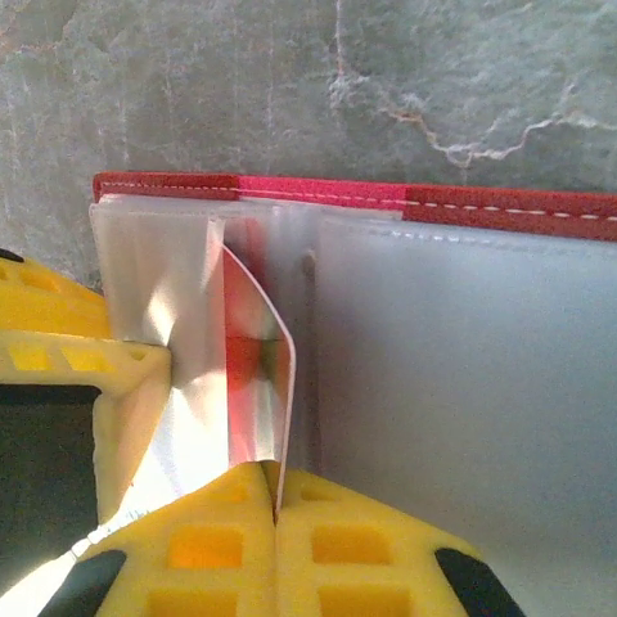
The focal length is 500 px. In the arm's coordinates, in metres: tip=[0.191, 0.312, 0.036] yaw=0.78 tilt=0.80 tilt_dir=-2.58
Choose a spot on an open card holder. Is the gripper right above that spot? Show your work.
Open card holder: pixel (530, 212)
Spot straight below the gripper: (327, 462)
Gap right in the picture ≈ 0.031 m
Gap up in the picture ≈ 0.052 m
Picture right, in the arm's axes = (cos(yaw), sin(yaw)) = (cos(0.78), sin(0.78)) = (0.711, 0.703)
Picture up, in the arm's axes = (-sin(yaw), cos(yaw)) = (-0.703, 0.711)
Move = gap right × picture right + gap up × picture up = 0.031 × (0.711, 0.703) + 0.052 × (-0.703, 0.711) = (-0.015, 0.059) m
Goal = tip + move = (0.191, 0.312) + (-0.015, 0.059) = (0.176, 0.371) m
Distance to move = √((-0.015)² + 0.059²) = 0.061 m
Lined up (within 0.02 m)? 0.061 ≥ 0.02, so no
